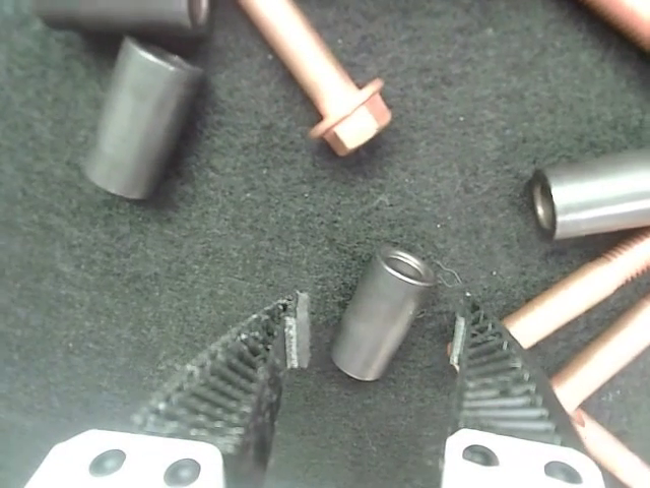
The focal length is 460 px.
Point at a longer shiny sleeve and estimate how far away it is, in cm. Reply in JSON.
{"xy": [599, 194], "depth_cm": 11.0}
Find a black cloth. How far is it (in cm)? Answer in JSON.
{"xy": [235, 245], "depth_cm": 14.6}
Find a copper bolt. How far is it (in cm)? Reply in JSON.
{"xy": [320, 71], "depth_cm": 11.2}
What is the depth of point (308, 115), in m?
0.127
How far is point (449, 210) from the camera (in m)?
0.132
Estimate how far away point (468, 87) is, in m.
0.118
